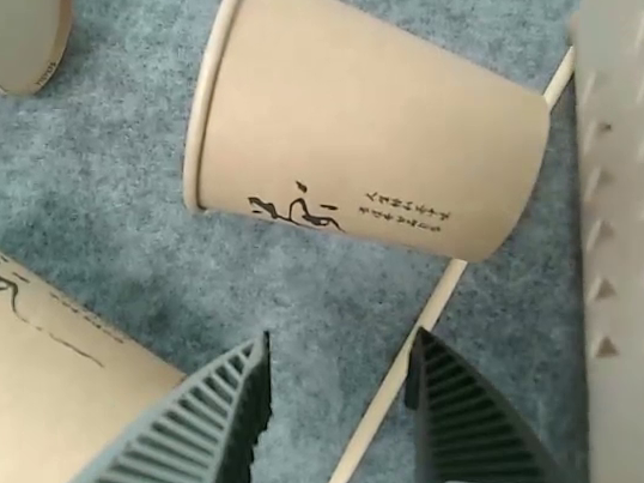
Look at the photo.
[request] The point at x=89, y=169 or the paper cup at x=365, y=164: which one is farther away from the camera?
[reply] The point at x=89, y=169, it's more distant.
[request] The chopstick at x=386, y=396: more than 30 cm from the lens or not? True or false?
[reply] False
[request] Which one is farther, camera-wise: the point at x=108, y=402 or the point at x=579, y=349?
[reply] I'd go with the point at x=579, y=349.
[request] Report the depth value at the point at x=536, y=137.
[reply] Somewhere near 14.0 cm.
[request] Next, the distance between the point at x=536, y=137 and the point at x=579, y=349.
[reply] Around 8.1 cm.
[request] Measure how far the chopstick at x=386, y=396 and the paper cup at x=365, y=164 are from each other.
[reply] I'd say 8.1 cm.
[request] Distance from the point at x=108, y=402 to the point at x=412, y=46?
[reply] Just about 11.6 cm.
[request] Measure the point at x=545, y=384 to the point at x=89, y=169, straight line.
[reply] 17.4 cm or so.
